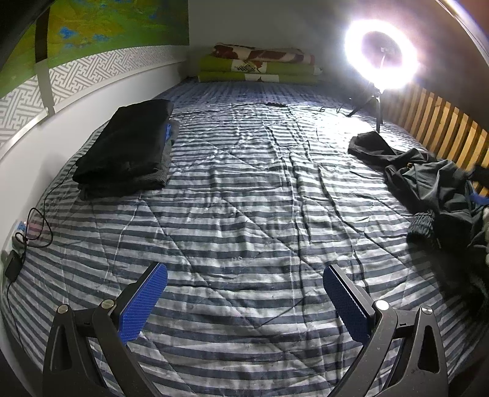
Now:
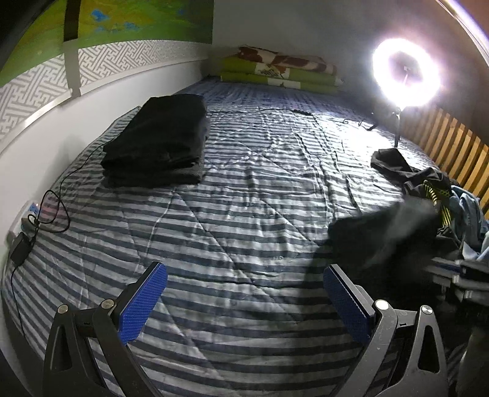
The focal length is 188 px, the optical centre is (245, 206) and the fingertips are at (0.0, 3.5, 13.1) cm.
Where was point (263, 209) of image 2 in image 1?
[224, 208]
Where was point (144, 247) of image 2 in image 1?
[113, 255]
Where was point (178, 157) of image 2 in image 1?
[138, 165]
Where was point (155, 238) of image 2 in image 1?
[122, 245]
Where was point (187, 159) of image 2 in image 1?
[148, 166]
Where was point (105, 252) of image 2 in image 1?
[81, 262]
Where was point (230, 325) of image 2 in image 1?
[187, 328]
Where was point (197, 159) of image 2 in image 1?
[158, 164]
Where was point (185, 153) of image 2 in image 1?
[145, 160]
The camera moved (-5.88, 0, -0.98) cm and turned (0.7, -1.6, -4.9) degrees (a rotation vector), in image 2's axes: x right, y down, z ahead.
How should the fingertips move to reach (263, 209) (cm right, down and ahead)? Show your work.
Same point in image 1: (224, 208)
Lens distortion: small
With the camera's turn undone = (224, 208) rotated by (-0.7, 1.6, 4.9) degrees = (229, 209)
Parallax in x = 229 - 263 = -34 px
Pixels from centre = 229 - 245 = -16 px
Depth = (focal length * move right - pixels from centre * move ahead) / parallax = (188 * (-5.88) - (-16) * (-0.98)) / (-34) = (-1105.44 - 15.68) / (-34) = -1121.12 / (-34) = 33.0 cm
Right of the camera = (x - centre x) * depth / focal length = (263 - 245) * 33.0 / 188 = 3.2 cm
Down from the camera = (y - centre y) * depth / focal length = (209 - 206) * 33.0 / 188 = 0.5 cm
From the fingertips = (right, down, depth) - fingertips = (3.2, 0.5, 33.0) - (0.0, 3.5, 13.1) = (3.2, -3.0, 19.9) cm
Between the fingers? no
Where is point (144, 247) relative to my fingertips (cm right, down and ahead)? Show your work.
Same point in image 1: (113, 255)
Lens distortion: too large to triangulate
Depth ~ 26.2 cm
Right of the camera ~ -15.9 cm
Down from the camera ~ 6.5 cm
From the fingertips = (right, down, depth) - fingertips = (-15.9, 6.5, 26.2) - (0.0, 3.5, 13.1) = (-15.9, 3.0, 13.1) cm
Between the fingers? no
